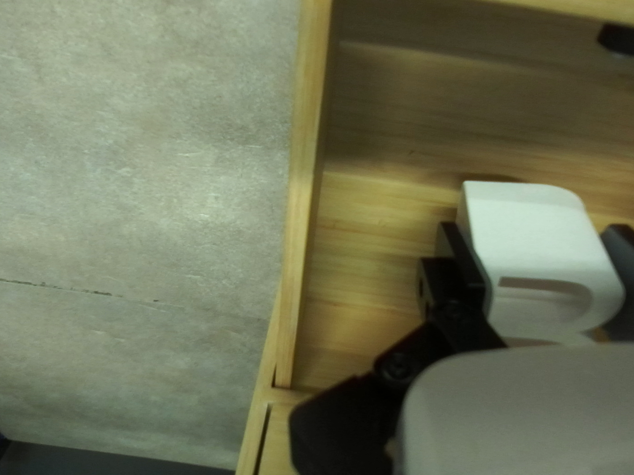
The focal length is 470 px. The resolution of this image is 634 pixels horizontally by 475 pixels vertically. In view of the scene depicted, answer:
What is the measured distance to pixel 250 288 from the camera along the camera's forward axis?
277 millimetres

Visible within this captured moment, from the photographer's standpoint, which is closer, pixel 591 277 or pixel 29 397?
pixel 591 277

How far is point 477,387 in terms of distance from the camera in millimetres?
74

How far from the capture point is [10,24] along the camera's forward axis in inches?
7.01

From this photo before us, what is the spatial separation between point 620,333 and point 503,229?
0.152 feet

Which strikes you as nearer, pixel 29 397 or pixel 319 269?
pixel 319 269

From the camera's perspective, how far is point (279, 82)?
18.0 cm

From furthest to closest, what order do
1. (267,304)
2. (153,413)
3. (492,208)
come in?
(153,413) > (267,304) > (492,208)

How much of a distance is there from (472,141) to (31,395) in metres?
0.440

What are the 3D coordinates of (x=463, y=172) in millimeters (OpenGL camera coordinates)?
(58, 26, -186)

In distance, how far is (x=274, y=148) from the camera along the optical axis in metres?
0.203

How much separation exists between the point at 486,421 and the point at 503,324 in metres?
0.098

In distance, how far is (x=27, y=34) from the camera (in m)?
0.180

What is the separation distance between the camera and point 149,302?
300 millimetres

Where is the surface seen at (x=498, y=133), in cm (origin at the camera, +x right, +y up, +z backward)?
(6.7, 3.9, -17.2)

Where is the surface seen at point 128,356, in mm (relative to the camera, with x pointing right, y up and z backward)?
(-140, -88, -356)

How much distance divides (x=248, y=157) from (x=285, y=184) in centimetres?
2.1

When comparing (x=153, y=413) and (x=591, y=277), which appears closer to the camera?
(x=591, y=277)

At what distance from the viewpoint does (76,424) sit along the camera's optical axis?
1.548ft

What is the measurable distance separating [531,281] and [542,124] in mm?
60

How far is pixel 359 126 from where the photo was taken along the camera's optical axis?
6.99 inches

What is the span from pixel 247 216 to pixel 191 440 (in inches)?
12.86

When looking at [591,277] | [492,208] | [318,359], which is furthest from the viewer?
[318,359]
